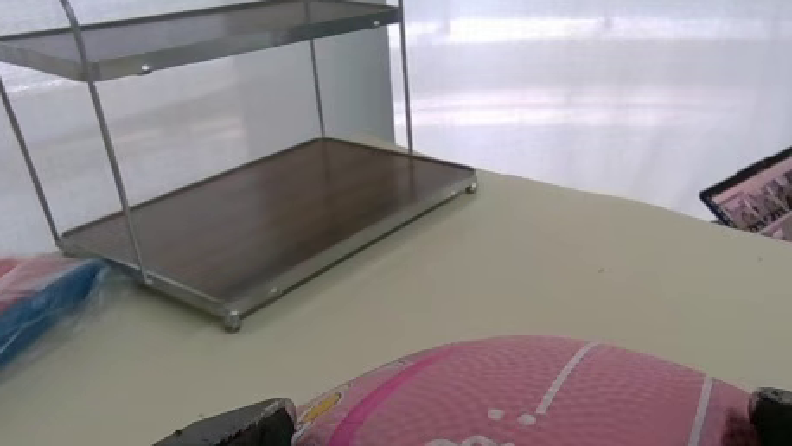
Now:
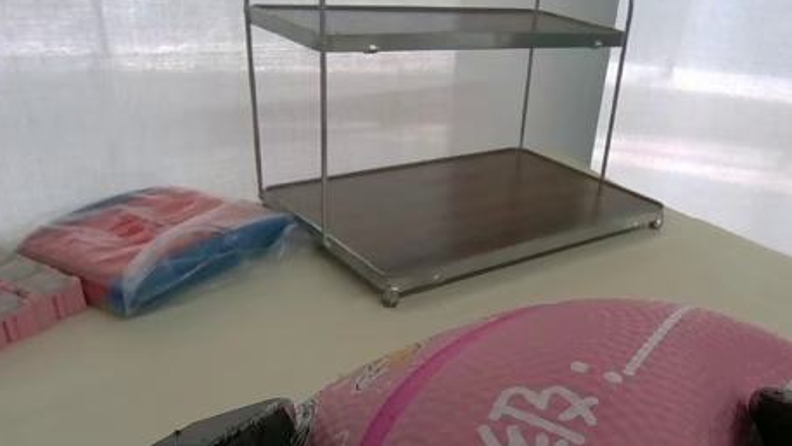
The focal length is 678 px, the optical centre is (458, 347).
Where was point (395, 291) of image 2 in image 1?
[235, 315]
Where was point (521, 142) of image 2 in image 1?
[323, 130]
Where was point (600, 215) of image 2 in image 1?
[418, 191]
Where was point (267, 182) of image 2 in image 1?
[61, 227]
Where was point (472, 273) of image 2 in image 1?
[309, 277]
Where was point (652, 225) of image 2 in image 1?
[469, 190]
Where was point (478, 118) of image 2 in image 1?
[271, 112]
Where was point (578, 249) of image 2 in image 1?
[405, 228]
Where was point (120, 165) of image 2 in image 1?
out of view
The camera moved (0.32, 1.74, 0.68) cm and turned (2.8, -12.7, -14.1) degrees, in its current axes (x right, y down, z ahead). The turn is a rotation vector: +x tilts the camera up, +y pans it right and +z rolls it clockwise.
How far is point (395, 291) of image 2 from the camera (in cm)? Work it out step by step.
In image 1: (235, 315)
Lens distortion: small
Without the rotation = (235, 315) rotated by (-2.8, 12.7, 14.1) degrees = (401, 316)
Disparity in y = 316 − 291 = 25 px
Pixels from centre = 316 − 347 = -31 px
Depth = (focal length × move down − pixels from centre × move ahead) ÷ disparity = (678 × 1.74 − (-31) × 0.68) ÷ 25 = (1179.72 − (-21.08)) ÷ 25 = 1200.8 ÷ 25 = 48.0 cm
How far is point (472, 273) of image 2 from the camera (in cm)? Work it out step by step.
In image 1: (309, 277)
Lens distortion: small
Without the rotation = (309, 277) rotated by (-2.8, 12.7, 14.1) degrees = (477, 296)
Disparity in y = 296 − 273 = 23 px
Pixels from centre = 296 − 347 = -51 px
Depth = (focal length × move down − pixels from centre × move ahead) ÷ disparity = (678 × 1.74 − (-51) × 0.68) ÷ 23 = (1179.72 − (-34.68)) ÷ 23 = 1214.4 ÷ 23 = 52.8 cm
